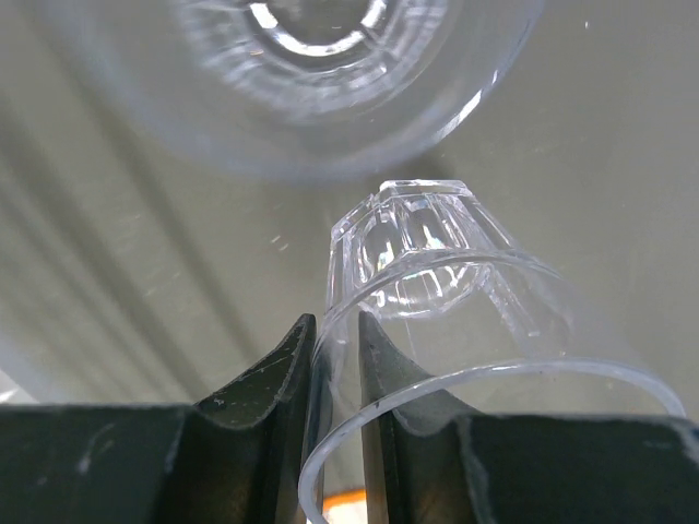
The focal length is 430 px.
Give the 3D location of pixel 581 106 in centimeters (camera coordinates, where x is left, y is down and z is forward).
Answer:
(-8.9, -6.1, 16.2)

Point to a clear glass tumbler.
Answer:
[437, 295]

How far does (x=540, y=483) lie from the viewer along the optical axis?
3.1 cm

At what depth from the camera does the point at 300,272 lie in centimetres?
19.3

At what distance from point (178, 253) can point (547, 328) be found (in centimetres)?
17.2

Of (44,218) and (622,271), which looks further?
(622,271)

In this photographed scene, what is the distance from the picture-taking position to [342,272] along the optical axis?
0.18 m

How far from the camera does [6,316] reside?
19.9cm

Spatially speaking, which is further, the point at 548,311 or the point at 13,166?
the point at 548,311

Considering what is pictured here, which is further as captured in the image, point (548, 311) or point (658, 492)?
point (548, 311)

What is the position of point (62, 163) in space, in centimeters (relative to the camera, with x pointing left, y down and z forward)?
(11.2, -4.0, 16.6)

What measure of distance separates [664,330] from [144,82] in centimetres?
26.2

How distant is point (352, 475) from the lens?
0.863ft

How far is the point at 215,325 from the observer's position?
0.21 metres

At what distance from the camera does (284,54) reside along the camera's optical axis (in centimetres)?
15.0

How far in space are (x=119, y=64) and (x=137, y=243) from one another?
71 mm

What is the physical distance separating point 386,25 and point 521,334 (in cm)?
14.2

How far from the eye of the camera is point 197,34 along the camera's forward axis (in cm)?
14.6
